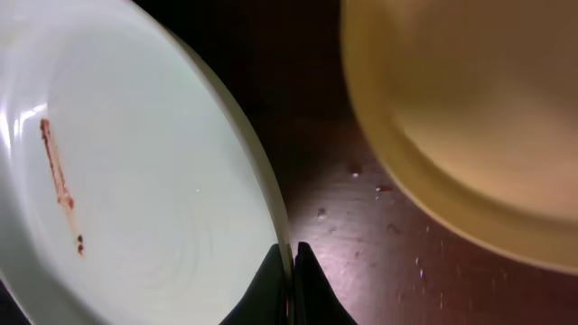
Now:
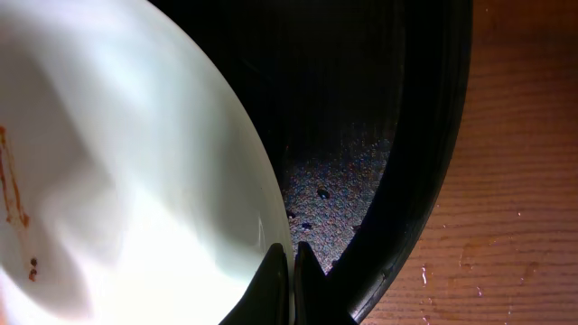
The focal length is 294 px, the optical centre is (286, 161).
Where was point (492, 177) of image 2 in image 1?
hidden
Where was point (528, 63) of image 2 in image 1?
[322, 173]
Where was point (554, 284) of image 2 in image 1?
out of view
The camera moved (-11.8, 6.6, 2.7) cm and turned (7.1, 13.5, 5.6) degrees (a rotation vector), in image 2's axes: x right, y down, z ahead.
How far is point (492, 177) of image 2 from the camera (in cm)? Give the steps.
Match in image 1: hidden, so can't triangulate
Depth ≈ 13.2 cm
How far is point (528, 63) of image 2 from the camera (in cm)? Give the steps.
Match in image 1: (322, 173)
Lens distortion: small
With the camera's turn undone = (322, 173) rotated by (-7.1, -13.5, -5.6) degrees = (255, 210)
Disparity in x = 255 - 528 = -273 px
Pixels from centre = 255 - 286 = -31 px
Depth = (focal length · move right - pixels from centre · move ahead) / disparity = (294 · (-11.8) - (-31) · 2.7) / (-273) = (-3469.2 - (-83.7)) / (-273) = -3385.5 / (-273) = 12.4 cm
